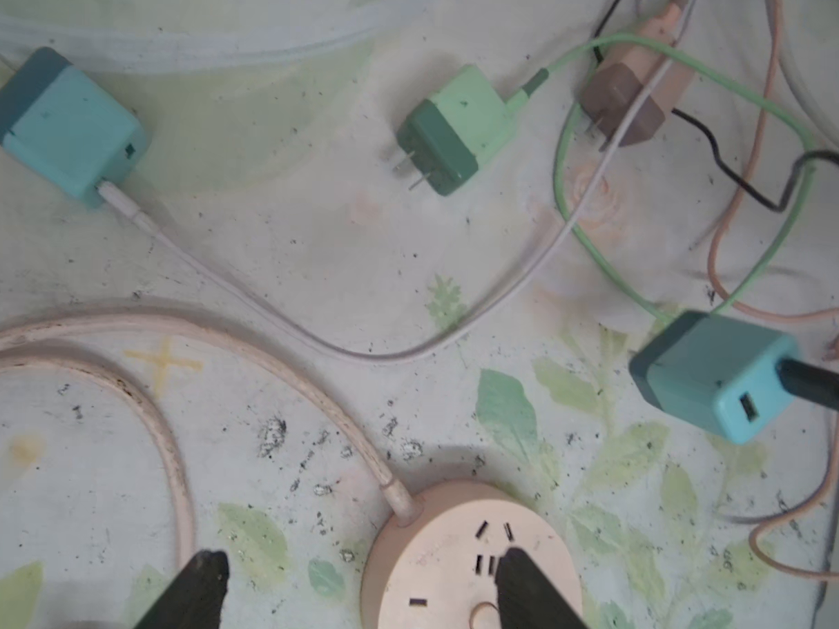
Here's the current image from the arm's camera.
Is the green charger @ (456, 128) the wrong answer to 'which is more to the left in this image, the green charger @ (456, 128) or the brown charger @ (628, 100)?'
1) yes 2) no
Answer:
2
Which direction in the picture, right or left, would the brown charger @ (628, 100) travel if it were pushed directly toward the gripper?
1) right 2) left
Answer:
2
